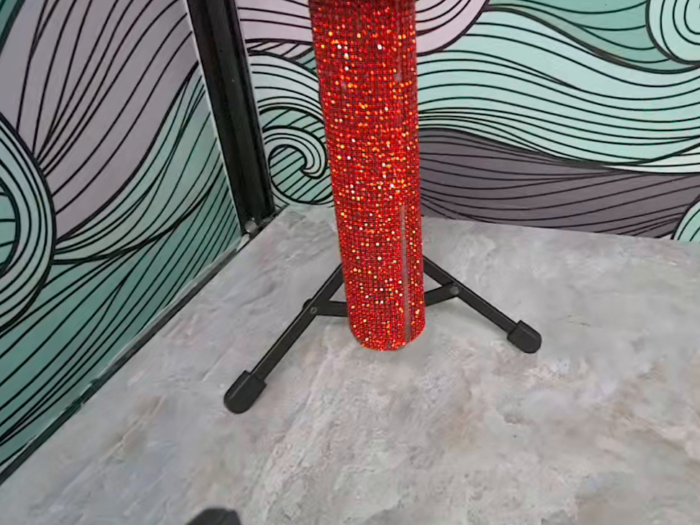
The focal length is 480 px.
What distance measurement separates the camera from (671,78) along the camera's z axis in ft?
1.22

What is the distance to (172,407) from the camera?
31.7cm

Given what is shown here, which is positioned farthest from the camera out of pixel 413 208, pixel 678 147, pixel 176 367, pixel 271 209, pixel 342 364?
pixel 271 209

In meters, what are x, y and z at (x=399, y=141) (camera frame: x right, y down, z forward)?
(0.024, -0.052, 0.223)

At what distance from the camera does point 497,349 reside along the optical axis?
313 millimetres

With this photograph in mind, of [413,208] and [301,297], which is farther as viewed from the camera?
[301,297]

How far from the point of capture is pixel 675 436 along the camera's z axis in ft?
0.77

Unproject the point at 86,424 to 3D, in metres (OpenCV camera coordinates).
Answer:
(-0.141, 0.085, 0.318)

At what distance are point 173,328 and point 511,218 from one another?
31.2 centimetres

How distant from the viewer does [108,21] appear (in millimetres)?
411

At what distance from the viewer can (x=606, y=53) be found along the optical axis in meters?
0.38

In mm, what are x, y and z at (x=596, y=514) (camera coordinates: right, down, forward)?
(117, 114, 212)

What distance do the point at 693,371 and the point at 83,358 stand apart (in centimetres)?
43.6

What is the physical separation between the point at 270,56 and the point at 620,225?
15.14 inches

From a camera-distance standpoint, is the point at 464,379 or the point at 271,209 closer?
the point at 464,379

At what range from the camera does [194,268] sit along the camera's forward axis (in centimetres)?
51.5

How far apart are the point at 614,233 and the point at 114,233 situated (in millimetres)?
441

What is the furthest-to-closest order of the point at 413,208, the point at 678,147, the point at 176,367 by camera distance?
1. the point at 678,147
2. the point at 176,367
3. the point at 413,208

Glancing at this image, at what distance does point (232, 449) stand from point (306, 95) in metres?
0.35

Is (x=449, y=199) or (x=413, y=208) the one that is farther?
(x=449, y=199)

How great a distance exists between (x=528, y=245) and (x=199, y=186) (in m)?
0.32

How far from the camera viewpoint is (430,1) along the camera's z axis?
0.42m

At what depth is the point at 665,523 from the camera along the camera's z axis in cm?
20.1
